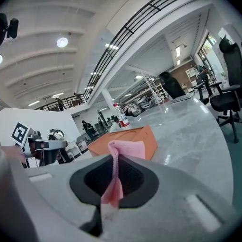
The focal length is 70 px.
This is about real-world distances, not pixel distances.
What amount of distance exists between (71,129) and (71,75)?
459.3 centimetres

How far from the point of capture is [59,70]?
3307 millimetres

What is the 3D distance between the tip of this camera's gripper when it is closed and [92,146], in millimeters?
225

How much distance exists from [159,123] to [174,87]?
0.981 meters

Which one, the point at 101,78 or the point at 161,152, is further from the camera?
the point at 101,78

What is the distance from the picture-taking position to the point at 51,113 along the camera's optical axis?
242.6 cm

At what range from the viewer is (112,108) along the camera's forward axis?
11.590 ft

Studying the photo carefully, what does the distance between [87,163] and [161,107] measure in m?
0.793

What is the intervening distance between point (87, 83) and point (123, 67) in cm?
336.6

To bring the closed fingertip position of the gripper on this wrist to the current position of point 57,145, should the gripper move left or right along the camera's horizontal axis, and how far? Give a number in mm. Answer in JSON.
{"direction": "left", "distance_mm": 188}

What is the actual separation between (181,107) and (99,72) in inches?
160.33

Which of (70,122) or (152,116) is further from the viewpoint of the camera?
(70,122)

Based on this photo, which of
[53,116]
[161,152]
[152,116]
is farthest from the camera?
[53,116]

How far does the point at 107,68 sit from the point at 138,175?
3.376 m

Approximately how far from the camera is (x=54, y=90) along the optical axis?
406.8cm

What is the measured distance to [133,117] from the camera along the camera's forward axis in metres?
1.101

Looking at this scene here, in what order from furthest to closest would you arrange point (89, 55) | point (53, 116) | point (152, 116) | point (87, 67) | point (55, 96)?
point (55, 96)
point (87, 67)
point (89, 55)
point (53, 116)
point (152, 116)

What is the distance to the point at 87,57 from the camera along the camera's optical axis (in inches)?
110.79

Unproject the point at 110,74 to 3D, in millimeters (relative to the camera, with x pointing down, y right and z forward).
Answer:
(-1999, -459, 2712)

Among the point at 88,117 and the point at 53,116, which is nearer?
the point at 53,116

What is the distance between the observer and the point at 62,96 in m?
4.557

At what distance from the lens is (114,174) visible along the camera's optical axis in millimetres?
97

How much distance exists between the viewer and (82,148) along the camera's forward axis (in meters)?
2.782

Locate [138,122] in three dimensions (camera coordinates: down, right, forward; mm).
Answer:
(15, 151, 619)

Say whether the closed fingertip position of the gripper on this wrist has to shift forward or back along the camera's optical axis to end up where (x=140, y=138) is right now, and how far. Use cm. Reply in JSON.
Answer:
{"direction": "forward", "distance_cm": 6.9}

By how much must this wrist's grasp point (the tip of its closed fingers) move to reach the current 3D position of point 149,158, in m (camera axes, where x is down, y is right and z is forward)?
(0.049, 0.090, 0.066)

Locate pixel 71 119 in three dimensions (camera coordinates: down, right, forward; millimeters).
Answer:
(-69, -2367, 3000)
